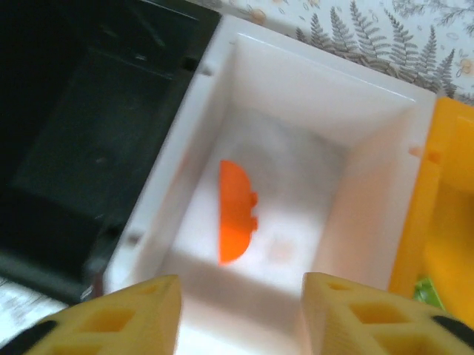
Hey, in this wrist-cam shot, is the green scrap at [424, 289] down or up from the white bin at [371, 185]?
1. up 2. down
2
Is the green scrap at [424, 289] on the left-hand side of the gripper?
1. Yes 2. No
2
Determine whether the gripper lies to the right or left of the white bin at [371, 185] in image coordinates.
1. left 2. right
1
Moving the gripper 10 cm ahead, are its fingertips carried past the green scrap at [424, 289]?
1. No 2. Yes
2
